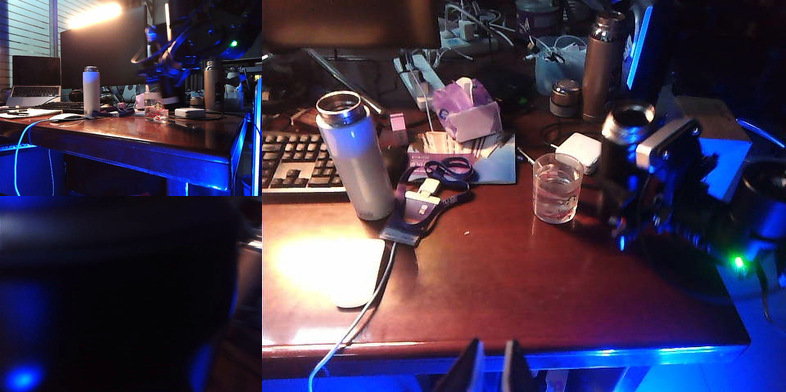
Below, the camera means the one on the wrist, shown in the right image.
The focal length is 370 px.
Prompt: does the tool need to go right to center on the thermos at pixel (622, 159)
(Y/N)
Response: Y

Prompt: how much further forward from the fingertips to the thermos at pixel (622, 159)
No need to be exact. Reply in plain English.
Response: I'd say 33 cm.

